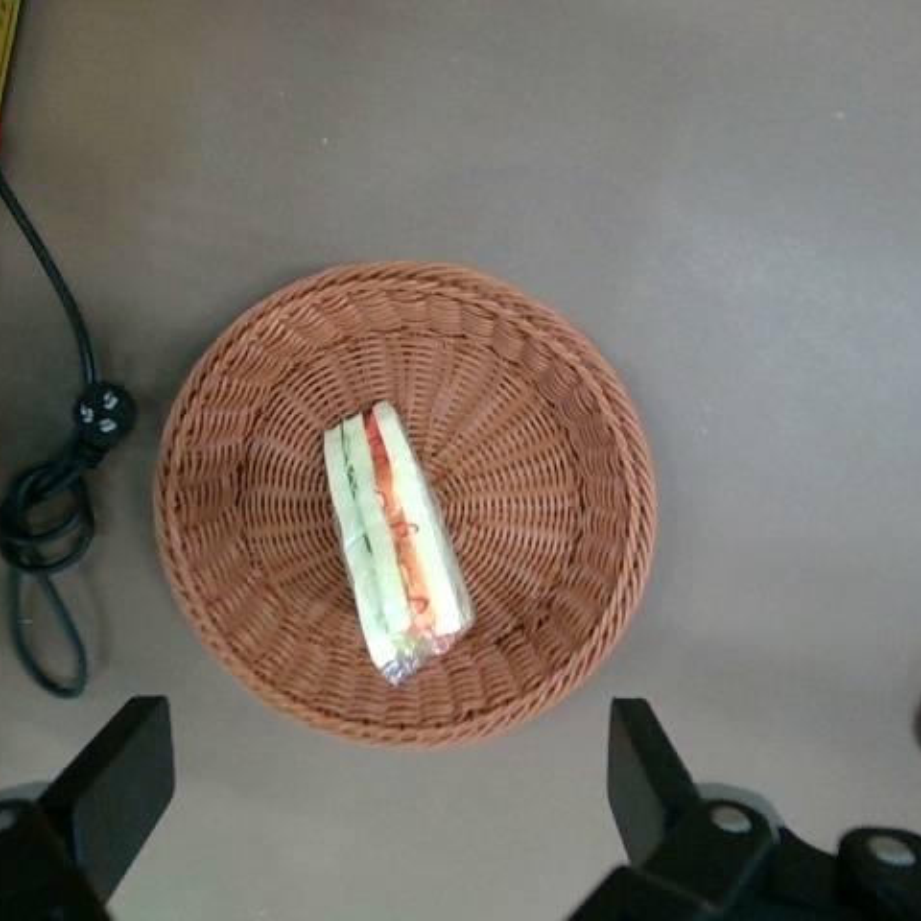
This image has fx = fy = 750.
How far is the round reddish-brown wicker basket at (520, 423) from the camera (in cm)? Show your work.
True span: about 28.9 cm
Opposite edges: (156, 504), (655, 504)
Apparent span = 655 - 156 = 499 px
Depth = focal length * true span / apparent span = 750 * 28.9 / 499 = 43.4 cm
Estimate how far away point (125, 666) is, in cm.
51.8
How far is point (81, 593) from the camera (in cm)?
50.7
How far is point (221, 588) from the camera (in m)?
0.465
